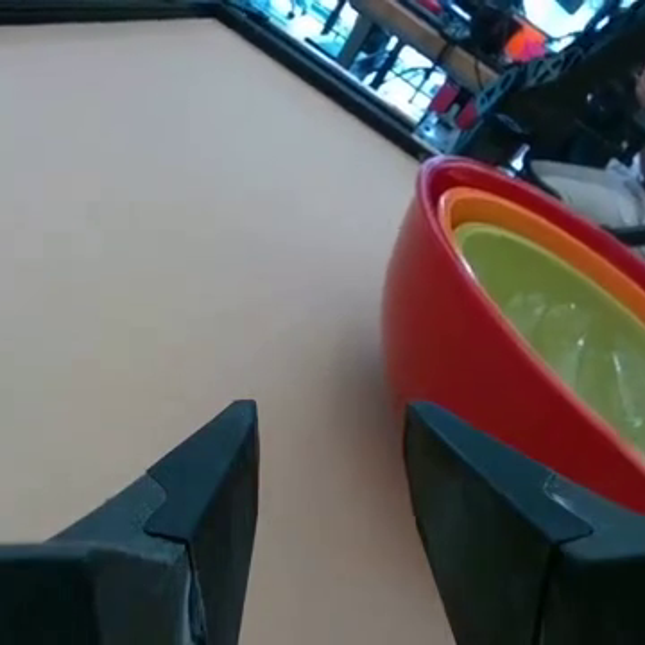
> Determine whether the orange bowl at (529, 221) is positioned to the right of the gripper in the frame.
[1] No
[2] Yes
2
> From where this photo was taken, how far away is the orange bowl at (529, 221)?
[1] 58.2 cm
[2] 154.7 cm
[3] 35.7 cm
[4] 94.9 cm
3
